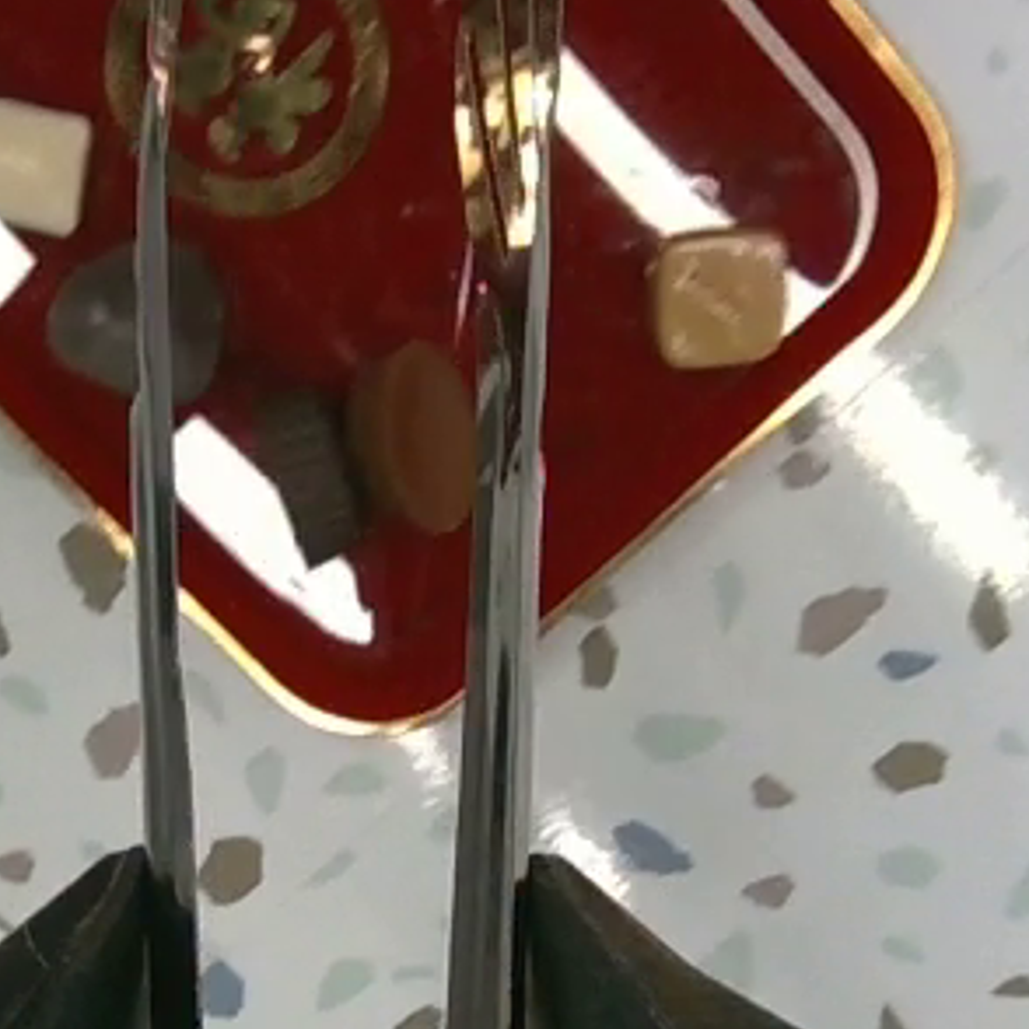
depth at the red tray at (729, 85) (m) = 0.263
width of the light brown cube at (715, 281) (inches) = 1.0
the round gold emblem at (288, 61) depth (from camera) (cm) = 26.6
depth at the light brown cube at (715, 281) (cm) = 26.5
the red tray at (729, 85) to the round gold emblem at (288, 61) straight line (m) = 0.085
